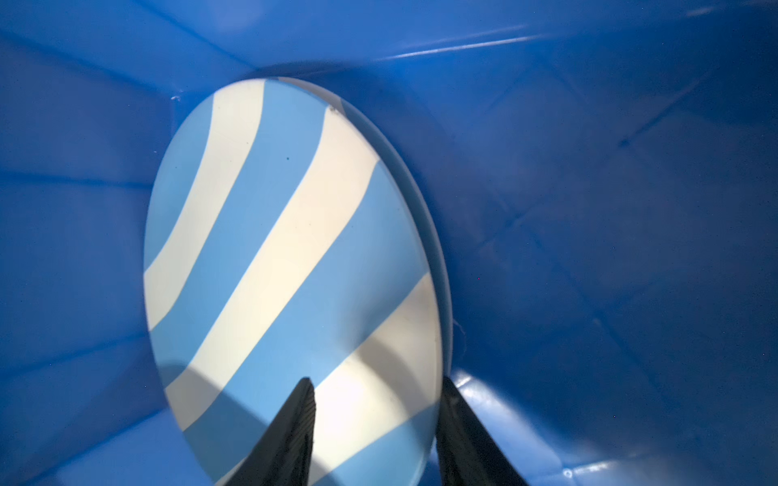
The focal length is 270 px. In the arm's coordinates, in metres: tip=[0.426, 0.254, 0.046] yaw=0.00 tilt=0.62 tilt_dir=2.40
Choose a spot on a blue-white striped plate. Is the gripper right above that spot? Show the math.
Blue-white striped plate: pixel (286, 260)
Where the gripper would land: (384, 375)
Offset right in the image ~ -0.054 m
Offset up in the image ~ 0.038 m
Image right, in the arm's axes = (cos(yaw), sin(yaw)) = (cos(0.00), sin(0.00)) = (1.000, 0.000)
Image up, in the arm's axes = (-sin(yaw), cos(yaw)) = (0.000, 1.000)
Move = offset right * image right + offset up * image up = -0.054 * (1.000, 0.000) + 0.038 * (0.000, 1.000) = (-0.054, 0.038) m
Target = tip + move = (0.426, 0.254) + (-0.054, 0.038) = (0.372, 0.292) m
Length of the move = sqrt((-0.054)**2 + 0.038**2) = 0.066 m
Lined up (within 0.02 m)? 0.066 >= 0.02, so no
